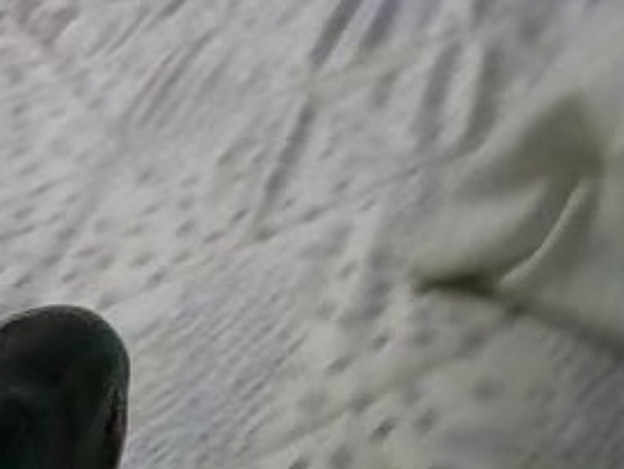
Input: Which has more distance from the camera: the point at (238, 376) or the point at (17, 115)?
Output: the point at (17, 115)
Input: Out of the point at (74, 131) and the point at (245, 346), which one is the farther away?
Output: the point at (74, 131)
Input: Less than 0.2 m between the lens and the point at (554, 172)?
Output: nope
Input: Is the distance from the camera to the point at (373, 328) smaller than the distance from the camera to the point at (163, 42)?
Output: yep
